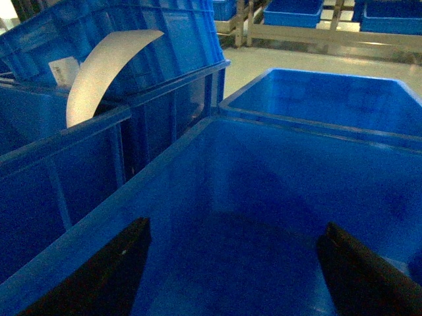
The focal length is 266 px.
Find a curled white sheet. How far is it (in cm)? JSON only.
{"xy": [98, 73], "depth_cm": 34.9}
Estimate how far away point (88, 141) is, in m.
0.32
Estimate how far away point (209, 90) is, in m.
0.69
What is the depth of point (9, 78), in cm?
53.1
